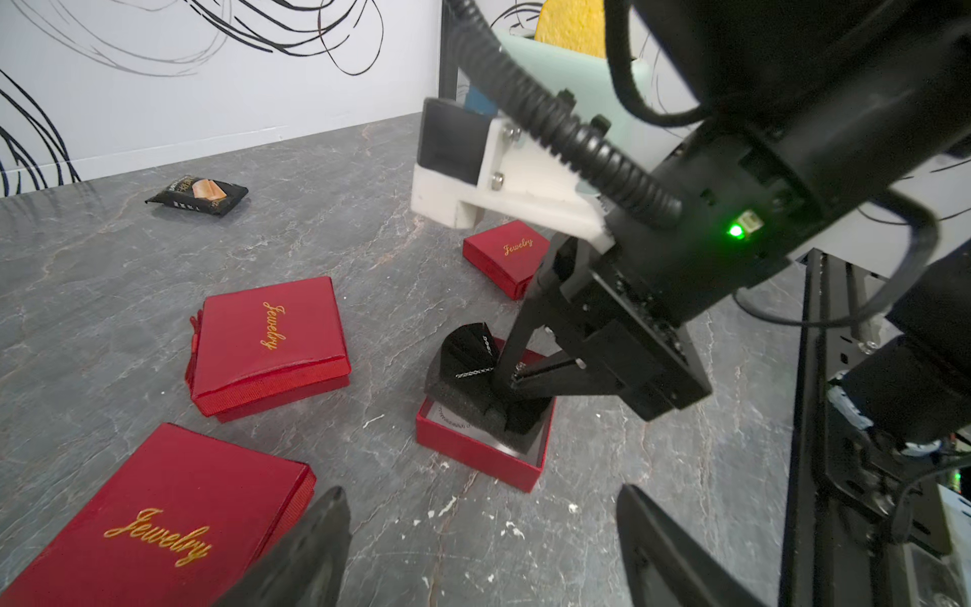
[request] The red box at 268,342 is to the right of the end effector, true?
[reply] No.
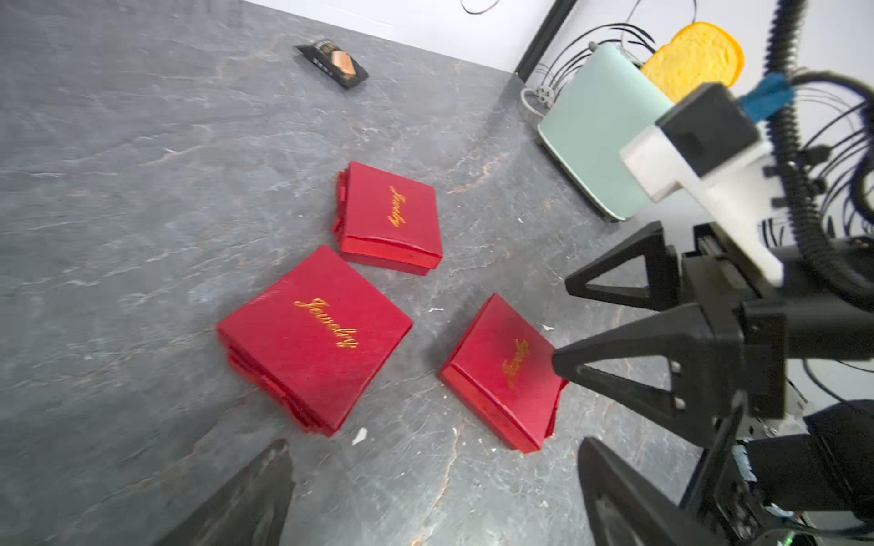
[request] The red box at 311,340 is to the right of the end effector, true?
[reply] No.
